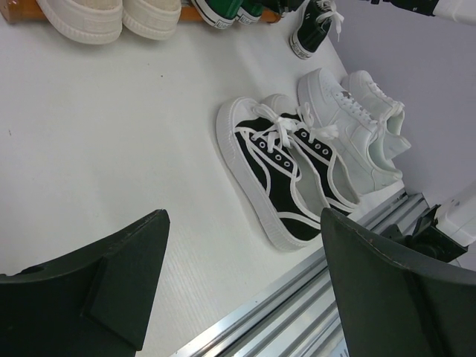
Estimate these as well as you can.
(1) If I widen the canvas only on the side where the white shoe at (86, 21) lies relative to the gripper, do I extend the right or left edge? Return JSON.
Solution: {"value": "left"}
(2) In a mirror-image copy of this picture, where would the white shoe be relative to the black sneaker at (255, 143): left or right? Return JSON.
Solution: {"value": "right"}
(3) When handing tools across in bottom-to-top image order, which of the white shoe or the black sneaker passes over first? Return JSON.
Solution: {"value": "the black sneaker"}
